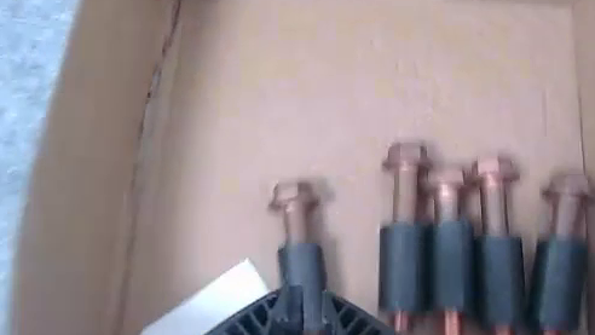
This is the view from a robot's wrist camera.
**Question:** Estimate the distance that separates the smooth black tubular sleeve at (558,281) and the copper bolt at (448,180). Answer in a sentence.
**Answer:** The vector from the smooth black tubular sleeve at (558,281) to the copper bolt at (448,180) has a length of 5.5 cm.

